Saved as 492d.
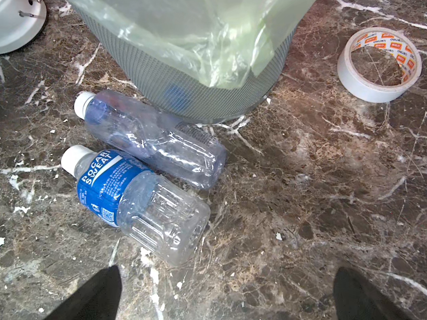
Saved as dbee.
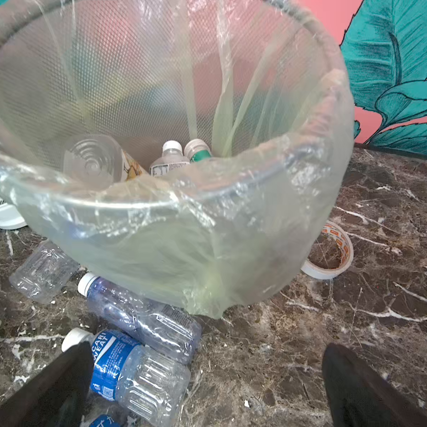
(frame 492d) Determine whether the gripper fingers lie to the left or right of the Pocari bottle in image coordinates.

Right.

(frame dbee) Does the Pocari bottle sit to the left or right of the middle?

Left.

